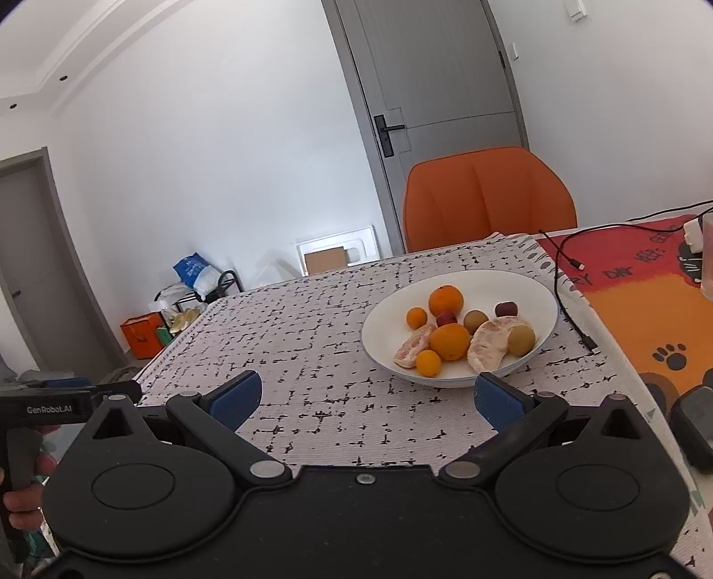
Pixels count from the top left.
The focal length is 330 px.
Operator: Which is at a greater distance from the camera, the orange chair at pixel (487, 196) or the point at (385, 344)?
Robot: Measured from the camera, the farther of the orange chair at pixel (487, 196) and the point at (385, 344) is the orange chair at pixel (487, 196).
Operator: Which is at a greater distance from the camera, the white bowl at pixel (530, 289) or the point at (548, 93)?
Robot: Measured from the camera, the farther of the white bowl at pixel (530, 289) and the point at (548, 93) is the point at (548, 93).
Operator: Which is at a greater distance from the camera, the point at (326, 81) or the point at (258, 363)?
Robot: Measured from the camera, the farther of the point at (326, 81) and the point at (258, 363) is the point at (326, 81).
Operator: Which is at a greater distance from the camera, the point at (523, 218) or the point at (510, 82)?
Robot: Measured from the camera, the farther of the point at (523, 218) and the point at (510, 82) is the point at (510, 82).
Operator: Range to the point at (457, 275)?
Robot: The distance between the lens and the point at (457, 275) is 41.2 cm.
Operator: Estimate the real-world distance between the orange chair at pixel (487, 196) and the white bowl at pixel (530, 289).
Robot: The real-world distance between the orange chair at pixel (487, 196) and the white bowl at pixel (530, 289) is approximately 57.8 cm.
